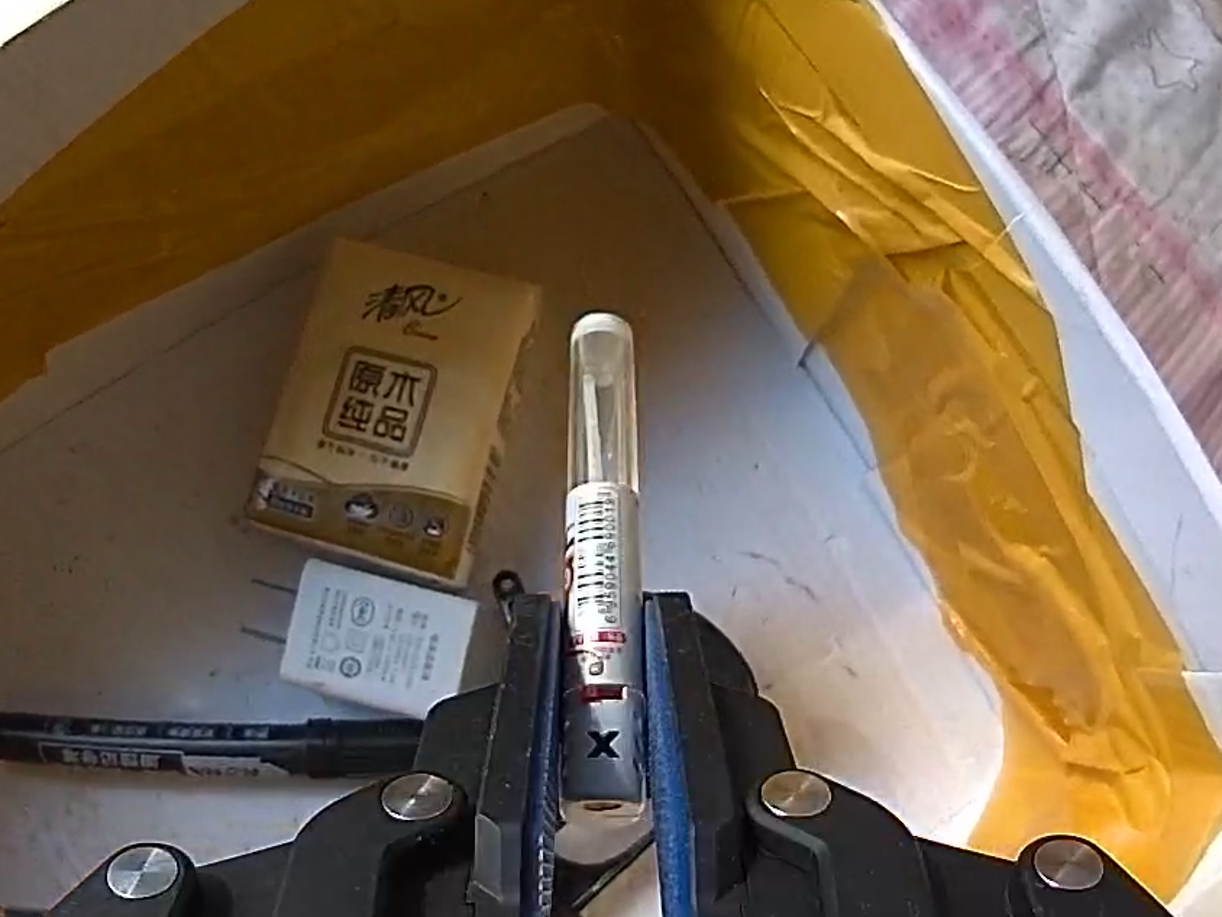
[request] Suppose a person claims the white marker pen at (x=604, y=768) is farther from the lens than the black marker at (x=323, y=748). Is that person right or wrong? Return JSON.
[reply] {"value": "wrong"}
[request] Camera's view: is leftward or rightward the way to push the black marker at (x=323, y=748) so it ends up touching the white marker pen at (x=604, y=768)? Return JSON.
[reply] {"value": "rightward"}
[request] To put the black marker at (x=323, y=748) on the opposite side of the white marker pen at (x=604, y=768) in the camera's view, should it be moved right or left? Return JSON.
[reply] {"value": "right"}
